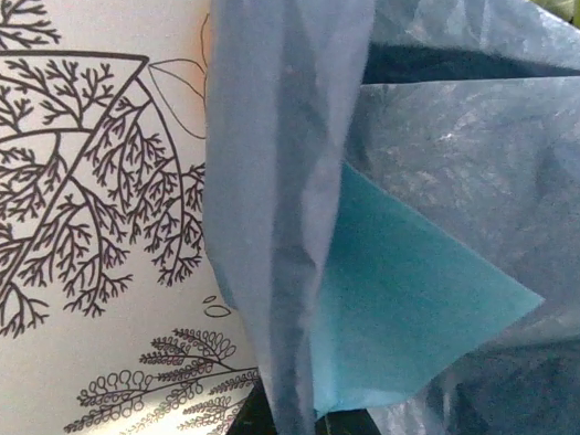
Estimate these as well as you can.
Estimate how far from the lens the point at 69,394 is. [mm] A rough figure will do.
82 millimetres

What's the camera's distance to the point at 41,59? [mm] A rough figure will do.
68 millimetres

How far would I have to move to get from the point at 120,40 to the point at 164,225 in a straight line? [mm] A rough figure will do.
32 millimetres

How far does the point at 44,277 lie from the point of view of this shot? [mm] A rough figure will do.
76 millimetres

